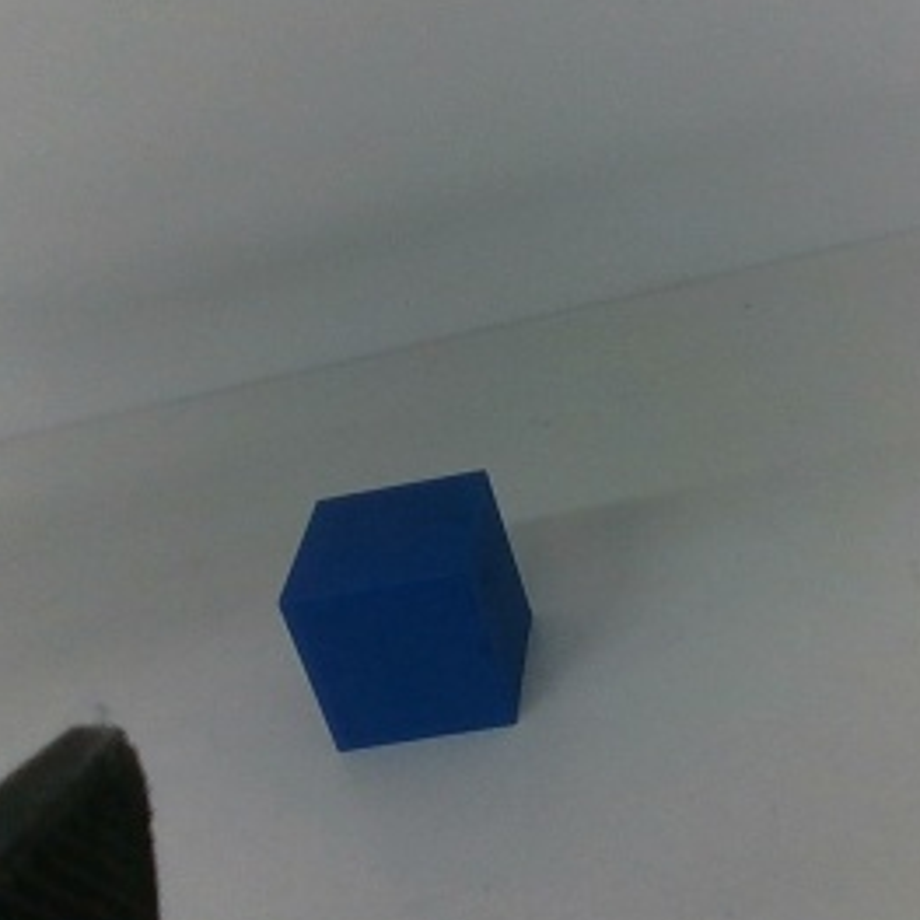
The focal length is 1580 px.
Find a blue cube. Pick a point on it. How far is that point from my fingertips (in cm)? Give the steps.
Where the fingertips would meet: at (638, 845), depth: about 11.9 cm
Blue cube: at (407, 610), depth: about 39.9 cm
Forward = object depth - fingertip depth = 39.9 - 11.9 = 28.0 cm
Right of the fingertips: about -4.3 cm
Down from the fingertips: about 1.6 cm
Total distance = sqrt(forward^2 + right^2 + down^2) = sqrt(28.0^2 + (-4.3)^2 + 1.6^2) = 28.4 cm
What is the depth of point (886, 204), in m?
0.635
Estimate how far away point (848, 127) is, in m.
0.618
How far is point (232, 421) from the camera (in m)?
0.634
